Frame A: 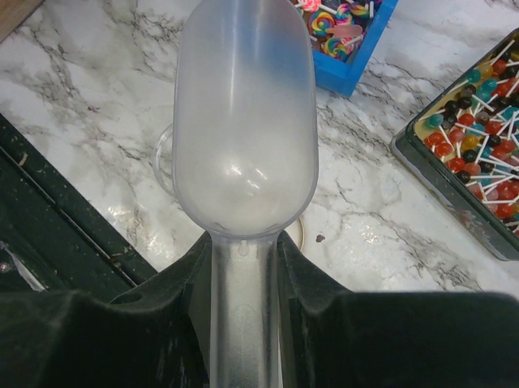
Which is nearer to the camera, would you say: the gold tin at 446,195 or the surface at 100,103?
The gold tin at 446,195
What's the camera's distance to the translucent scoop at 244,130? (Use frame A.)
11.7 cm
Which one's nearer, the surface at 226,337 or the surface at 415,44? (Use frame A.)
The surface at 226,337
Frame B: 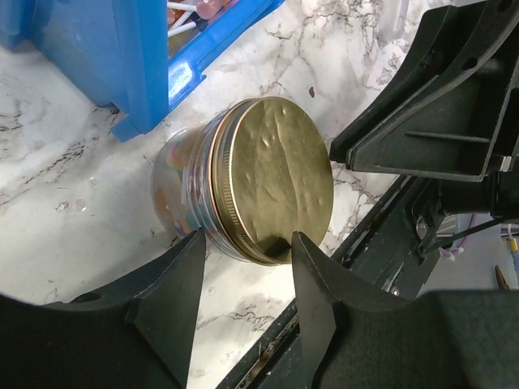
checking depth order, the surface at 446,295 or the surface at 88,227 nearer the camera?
The surface at 446,295
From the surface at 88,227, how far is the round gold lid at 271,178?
9.7 cm
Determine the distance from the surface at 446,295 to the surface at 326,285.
5.1 cm
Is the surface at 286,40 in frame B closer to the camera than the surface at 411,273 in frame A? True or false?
True
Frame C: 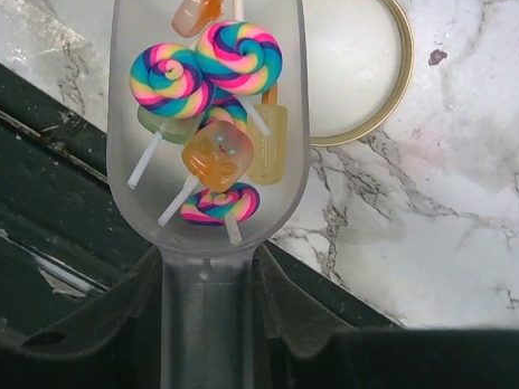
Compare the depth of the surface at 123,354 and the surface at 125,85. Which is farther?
The surface at 125,85
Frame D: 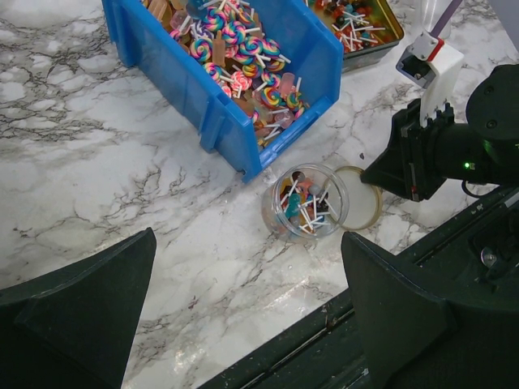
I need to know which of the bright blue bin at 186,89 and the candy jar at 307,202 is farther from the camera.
The candy jar
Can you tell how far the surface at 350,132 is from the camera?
44.4 cm
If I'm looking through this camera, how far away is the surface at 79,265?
9.9 cm
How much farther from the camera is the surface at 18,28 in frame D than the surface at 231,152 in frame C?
21.4 cm
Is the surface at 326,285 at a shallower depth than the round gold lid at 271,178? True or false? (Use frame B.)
True
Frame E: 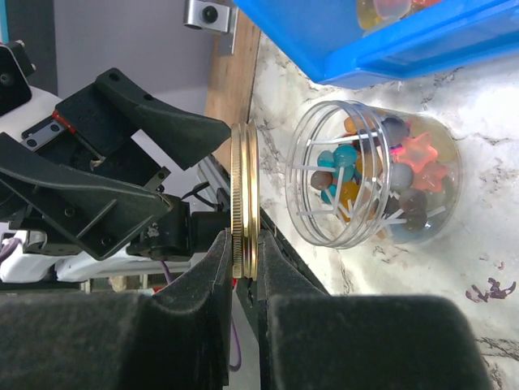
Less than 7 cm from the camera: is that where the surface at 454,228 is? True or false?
False
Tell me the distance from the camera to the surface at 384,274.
21.5 cm
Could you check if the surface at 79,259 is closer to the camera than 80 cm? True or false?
True
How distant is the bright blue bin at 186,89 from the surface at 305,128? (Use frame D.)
14.1 cm
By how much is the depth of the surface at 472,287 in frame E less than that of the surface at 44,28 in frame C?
5.9 cm
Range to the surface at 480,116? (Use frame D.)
22.6 cm
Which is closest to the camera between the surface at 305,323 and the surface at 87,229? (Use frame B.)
The surface at 305,323
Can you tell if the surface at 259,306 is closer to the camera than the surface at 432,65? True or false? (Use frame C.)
True
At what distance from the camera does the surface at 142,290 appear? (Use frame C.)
9.8 cm
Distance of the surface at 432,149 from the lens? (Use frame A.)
32.7 cm
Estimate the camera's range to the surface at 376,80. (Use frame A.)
35.2 cm
